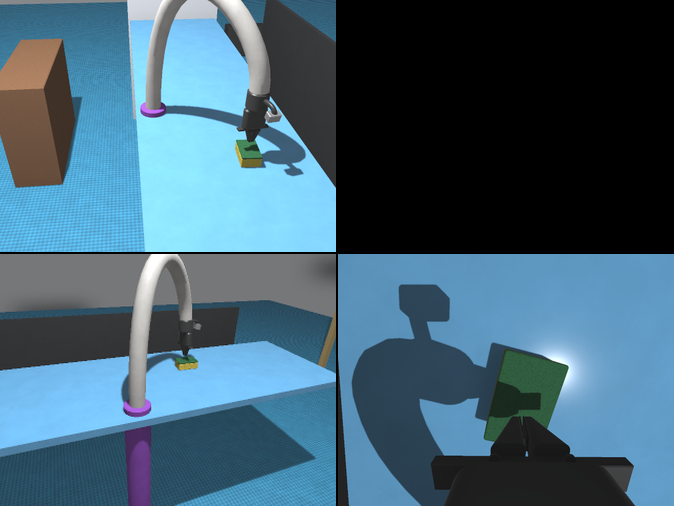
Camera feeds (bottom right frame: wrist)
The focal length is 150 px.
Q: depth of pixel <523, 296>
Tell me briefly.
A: Maybe 5.7 inches.
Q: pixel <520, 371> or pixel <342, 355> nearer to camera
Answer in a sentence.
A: The closer one is pixel <520, 371>.
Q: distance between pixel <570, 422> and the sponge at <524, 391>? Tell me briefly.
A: Approximately 3.5 inches.
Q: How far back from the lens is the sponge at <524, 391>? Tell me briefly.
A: Estimated at 5.1 inches.
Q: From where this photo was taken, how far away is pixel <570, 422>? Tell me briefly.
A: Depth: 7.0 inches.
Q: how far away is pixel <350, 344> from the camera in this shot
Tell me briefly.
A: Somewhere near 5.9 inches.
